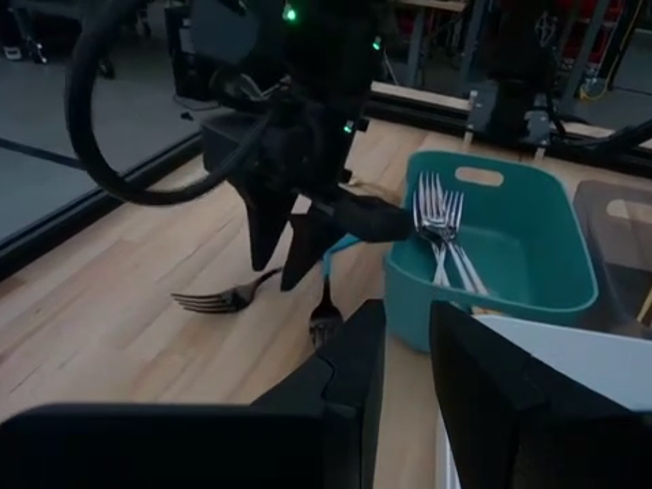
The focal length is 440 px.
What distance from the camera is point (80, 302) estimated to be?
1.181 feet

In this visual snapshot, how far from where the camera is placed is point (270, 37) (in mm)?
241

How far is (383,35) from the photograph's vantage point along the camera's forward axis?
29.9 centimetres

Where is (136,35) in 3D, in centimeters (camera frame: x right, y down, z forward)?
(-162.3, -180.2, 398.0)

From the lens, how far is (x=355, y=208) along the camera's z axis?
0.28m

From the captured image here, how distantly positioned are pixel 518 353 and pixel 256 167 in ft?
0.76

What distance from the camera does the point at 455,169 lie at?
436 mm

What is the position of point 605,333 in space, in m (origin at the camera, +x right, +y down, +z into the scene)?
(0.161, 0.051, 0.236)

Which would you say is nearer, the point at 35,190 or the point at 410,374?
the point at 410,374

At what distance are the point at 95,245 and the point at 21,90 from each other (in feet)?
10.73

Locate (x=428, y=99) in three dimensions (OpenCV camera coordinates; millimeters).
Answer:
(186, -261, 780)

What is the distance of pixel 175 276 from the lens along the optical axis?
1.275 feet

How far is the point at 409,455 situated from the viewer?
263mm

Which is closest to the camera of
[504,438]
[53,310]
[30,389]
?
[504,438]

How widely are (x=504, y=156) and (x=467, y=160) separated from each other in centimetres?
22.9

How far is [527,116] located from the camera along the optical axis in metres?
0.63

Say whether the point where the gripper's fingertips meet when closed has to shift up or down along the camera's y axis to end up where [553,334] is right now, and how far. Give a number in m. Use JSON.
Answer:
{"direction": "down", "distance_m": 0.033}

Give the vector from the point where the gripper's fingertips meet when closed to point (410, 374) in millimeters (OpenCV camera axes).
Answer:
(40, 73, 204)

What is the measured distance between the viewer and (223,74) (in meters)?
0.26

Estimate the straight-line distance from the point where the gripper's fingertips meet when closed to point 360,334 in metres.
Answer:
0.03

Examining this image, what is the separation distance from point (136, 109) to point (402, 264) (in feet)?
9.62

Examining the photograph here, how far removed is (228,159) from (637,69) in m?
4.80

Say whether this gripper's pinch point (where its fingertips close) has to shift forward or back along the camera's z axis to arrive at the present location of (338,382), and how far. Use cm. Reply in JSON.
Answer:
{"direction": "back", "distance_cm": 4.3}

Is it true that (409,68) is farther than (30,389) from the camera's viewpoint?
Yes

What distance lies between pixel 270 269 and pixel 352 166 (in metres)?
0.22

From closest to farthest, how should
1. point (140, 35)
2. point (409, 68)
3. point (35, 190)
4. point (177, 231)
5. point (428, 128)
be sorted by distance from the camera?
point (177, 231), point (428, 128), point (35, 190), point (409, 68), point (140, 35)

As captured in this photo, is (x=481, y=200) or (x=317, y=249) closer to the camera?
(x=317, y=249)
